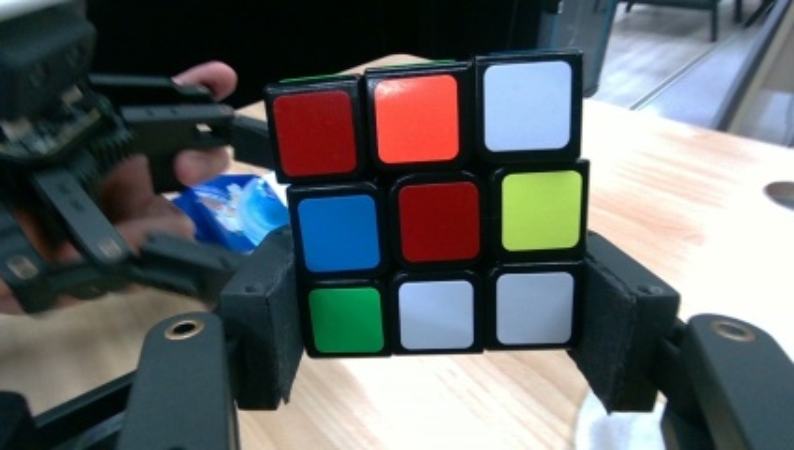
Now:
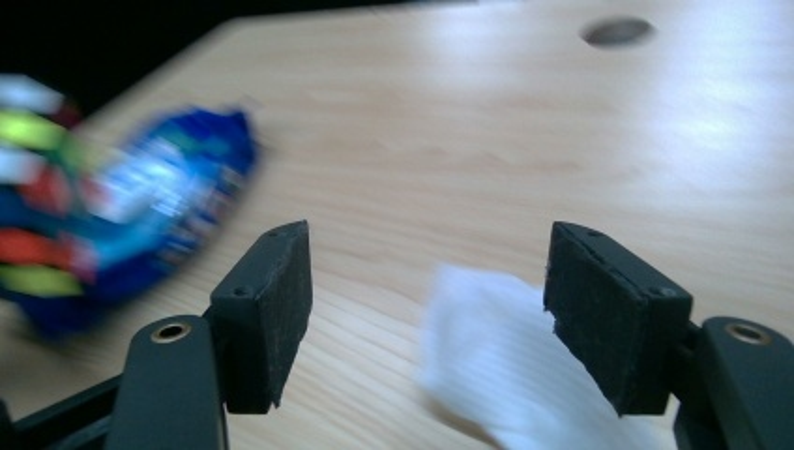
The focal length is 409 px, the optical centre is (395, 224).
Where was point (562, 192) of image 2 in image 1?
hidden
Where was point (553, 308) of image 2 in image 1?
on the gripper
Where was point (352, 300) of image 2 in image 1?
[501, 370]
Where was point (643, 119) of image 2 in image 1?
out of view
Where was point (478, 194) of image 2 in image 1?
hidden
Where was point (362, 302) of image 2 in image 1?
[510, 376]
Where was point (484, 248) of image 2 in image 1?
hidden
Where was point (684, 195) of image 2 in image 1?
out of view
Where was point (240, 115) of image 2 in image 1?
hidden
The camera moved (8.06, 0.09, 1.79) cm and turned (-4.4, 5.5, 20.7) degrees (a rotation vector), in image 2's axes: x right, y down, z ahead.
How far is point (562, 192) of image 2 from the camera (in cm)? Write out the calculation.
In image 1: hidden, so can't triangulate
Estimated depth ~ 22.6 cm
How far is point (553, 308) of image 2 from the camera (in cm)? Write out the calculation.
In image 1: it moves with the camera, so can't triangulate
Estimated depth ~ 9.7 cm
